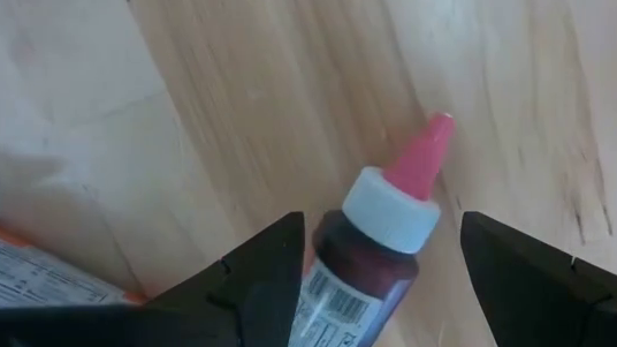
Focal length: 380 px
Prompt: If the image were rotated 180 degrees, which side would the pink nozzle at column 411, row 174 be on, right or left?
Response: left

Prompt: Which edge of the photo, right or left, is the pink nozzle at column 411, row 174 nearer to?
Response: right

